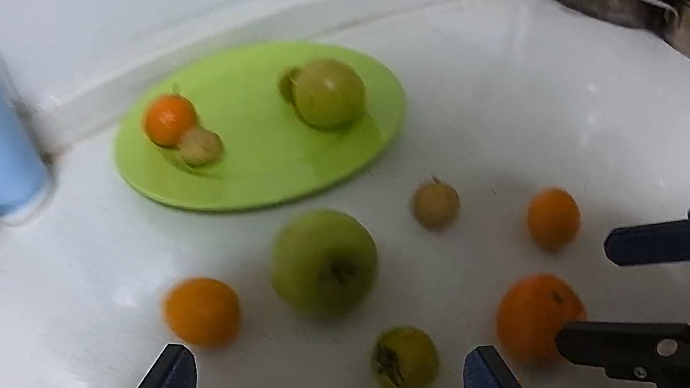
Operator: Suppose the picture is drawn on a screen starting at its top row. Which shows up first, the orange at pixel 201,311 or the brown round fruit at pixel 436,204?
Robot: The brown round fruit.
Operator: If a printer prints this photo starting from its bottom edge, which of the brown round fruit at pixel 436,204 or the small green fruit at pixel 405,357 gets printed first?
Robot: The small green fruit.
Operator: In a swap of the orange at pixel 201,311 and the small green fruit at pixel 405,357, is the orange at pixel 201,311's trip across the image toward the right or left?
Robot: Right.
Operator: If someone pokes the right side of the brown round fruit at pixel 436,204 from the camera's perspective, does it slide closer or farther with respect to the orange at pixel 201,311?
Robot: Closer.
